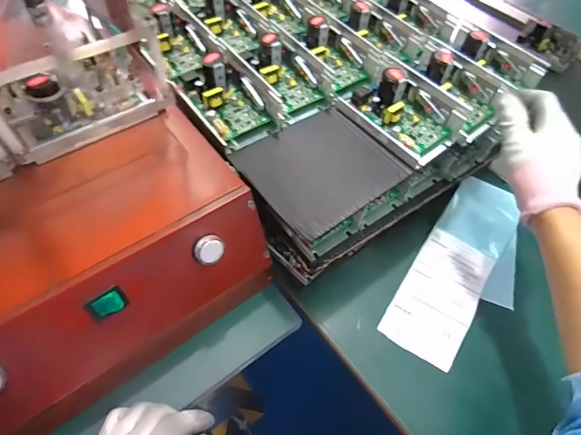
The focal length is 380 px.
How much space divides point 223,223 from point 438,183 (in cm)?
29.7

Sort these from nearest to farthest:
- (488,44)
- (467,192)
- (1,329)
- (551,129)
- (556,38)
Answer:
(1,329) → (551,129) → (488,44) → (467,192) → (556,38)

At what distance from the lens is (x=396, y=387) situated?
1.510ft

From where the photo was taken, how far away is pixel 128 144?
1.335 ft

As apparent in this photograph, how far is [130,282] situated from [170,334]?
83mm

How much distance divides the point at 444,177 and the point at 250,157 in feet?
0.851

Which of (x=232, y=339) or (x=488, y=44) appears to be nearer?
(x=232, y=339)

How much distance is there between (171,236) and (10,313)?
136 mm

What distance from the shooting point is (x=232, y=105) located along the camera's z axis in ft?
1.494

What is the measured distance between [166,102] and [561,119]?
1.322 feet

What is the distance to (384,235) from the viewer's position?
1.811 feet

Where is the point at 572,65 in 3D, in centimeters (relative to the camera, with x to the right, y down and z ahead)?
(60.5, -32.5, 82.5)

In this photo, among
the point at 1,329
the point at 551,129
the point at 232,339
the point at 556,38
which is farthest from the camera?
the point at 556,38

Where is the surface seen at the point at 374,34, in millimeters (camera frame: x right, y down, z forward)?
(119, -260, 546)

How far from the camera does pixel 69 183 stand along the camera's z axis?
1.228 feet

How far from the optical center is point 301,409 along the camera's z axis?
20.24 inches

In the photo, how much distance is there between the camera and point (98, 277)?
0.330 m

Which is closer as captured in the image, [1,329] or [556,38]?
[1,329]

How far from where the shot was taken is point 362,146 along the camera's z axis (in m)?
0.452

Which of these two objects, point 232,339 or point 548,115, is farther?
point 232,339

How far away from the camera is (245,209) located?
15.32 inches

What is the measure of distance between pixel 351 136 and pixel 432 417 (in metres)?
0.340

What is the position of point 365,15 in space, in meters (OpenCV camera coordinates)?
(0.101, -0.271, 0.515)
